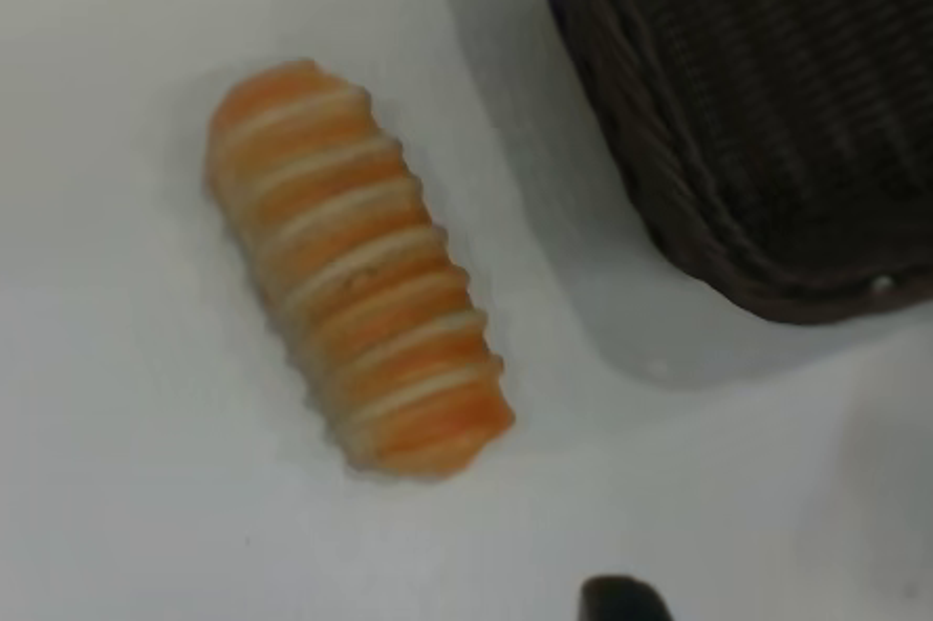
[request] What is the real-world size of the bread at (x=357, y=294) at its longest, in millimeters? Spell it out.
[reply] one hundred forty-nine millimetres
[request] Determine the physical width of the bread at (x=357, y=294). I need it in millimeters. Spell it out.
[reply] sixty-six millimetres
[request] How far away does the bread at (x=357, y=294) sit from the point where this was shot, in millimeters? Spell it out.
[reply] four hundred eight millimetres
